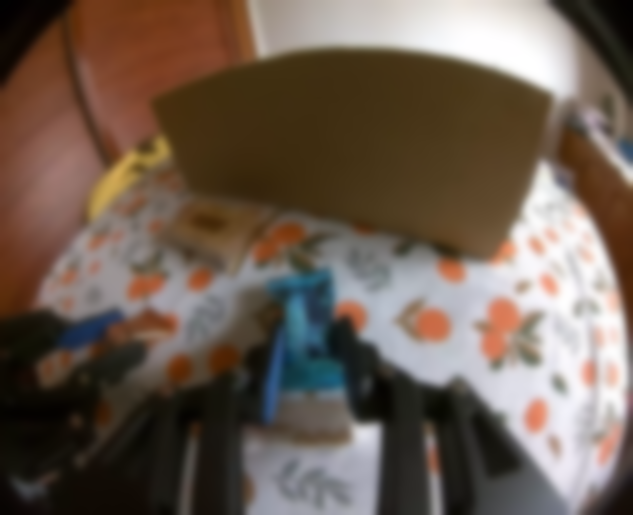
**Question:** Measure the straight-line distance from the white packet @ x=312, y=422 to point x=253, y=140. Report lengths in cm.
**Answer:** 17.3

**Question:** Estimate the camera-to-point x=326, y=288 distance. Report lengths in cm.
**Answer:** 13.1

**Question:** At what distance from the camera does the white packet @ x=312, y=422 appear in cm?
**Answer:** 8.6

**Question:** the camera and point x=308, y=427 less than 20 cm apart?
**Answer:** yep

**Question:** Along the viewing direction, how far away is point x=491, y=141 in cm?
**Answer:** 8.4

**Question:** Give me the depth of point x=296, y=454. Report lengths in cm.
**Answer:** 8.7

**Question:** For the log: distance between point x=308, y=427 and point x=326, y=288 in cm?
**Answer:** 7.2

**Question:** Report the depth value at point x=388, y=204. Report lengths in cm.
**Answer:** 14.9

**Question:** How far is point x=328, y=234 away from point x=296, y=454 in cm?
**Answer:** 14.2

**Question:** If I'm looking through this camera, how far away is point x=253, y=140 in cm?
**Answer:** 15.5

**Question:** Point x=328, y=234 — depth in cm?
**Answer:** 17.6

